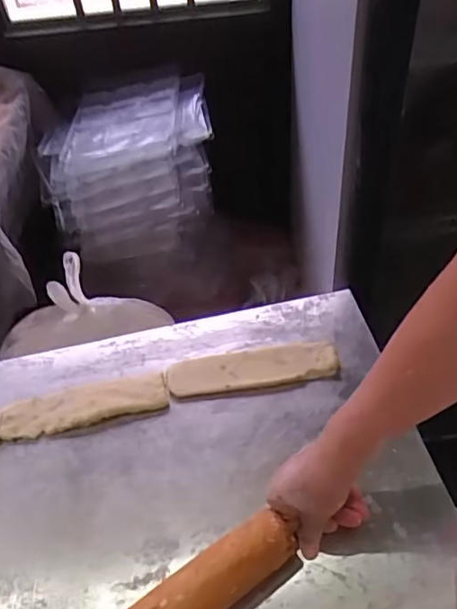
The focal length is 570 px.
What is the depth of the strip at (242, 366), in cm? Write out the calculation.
Edges: (165, 381), (337, 356)
Actual size: about 21.5 cm
Apparent size = sqrt((337 - 165)^2 + (381 - 356)^2) = 174 px
Depth = focal length * actual size / apparent size = 570 * 21.5 / 174 = 70.4 cm
